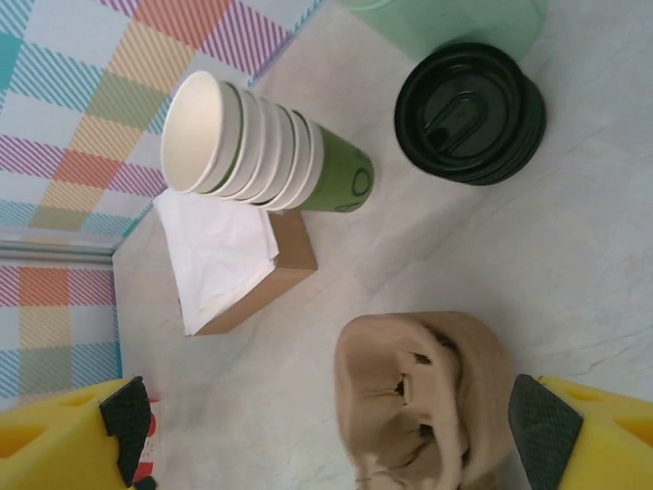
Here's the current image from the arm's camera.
Input: Would it be wrong to say the frontmost black lid is in the right half of the picture?
Output: no
Input: Someone who gets it right says the frontmost black lid is on which side of the gripper in the camera view, right or left?
Output: right
